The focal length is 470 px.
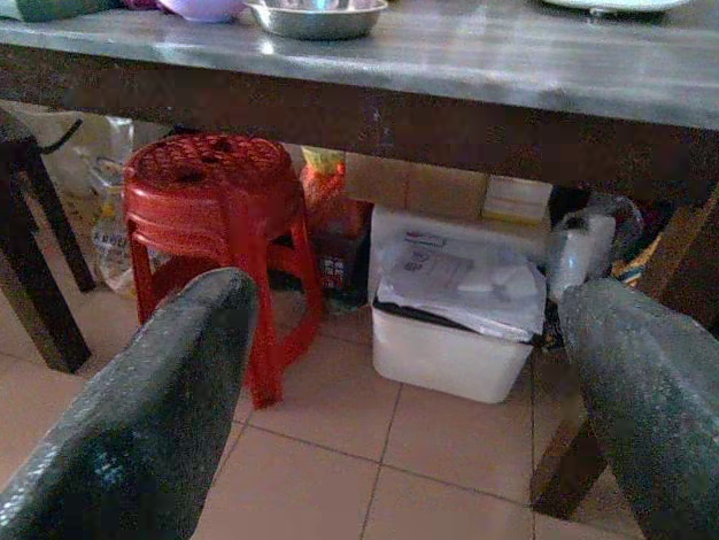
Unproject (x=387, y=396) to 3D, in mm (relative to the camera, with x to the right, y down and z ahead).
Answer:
(59, 266, 974)

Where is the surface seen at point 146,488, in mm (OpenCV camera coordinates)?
(-28, 28, 60)

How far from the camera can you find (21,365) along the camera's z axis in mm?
1031

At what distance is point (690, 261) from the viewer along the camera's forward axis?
440mm

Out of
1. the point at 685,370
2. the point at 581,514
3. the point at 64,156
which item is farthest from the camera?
the point at 64,156

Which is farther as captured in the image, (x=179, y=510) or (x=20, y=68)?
(x=20, y=68)

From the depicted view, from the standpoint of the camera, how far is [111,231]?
107.9cm

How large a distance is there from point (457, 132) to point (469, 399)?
0.688m

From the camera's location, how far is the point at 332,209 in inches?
43.40

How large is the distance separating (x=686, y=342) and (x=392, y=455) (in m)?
0.872

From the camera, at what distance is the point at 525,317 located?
0.811 meters

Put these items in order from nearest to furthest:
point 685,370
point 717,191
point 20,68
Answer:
point 685,370
point 717,191
point 20,68

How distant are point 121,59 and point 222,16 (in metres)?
0.117

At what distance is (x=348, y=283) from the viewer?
3.851ft

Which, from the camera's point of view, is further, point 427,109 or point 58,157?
point 58,157

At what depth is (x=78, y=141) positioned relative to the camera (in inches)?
44.80

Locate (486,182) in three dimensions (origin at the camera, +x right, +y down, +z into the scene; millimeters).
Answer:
(261, -181, 950)

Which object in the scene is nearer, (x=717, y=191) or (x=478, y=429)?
(x=717, y=191)

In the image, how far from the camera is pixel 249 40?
0.444 m

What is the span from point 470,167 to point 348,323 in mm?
743

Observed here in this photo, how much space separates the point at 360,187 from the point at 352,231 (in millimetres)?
130

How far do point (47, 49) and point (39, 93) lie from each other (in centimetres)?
6.7

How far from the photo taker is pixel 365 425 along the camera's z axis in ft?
3.027
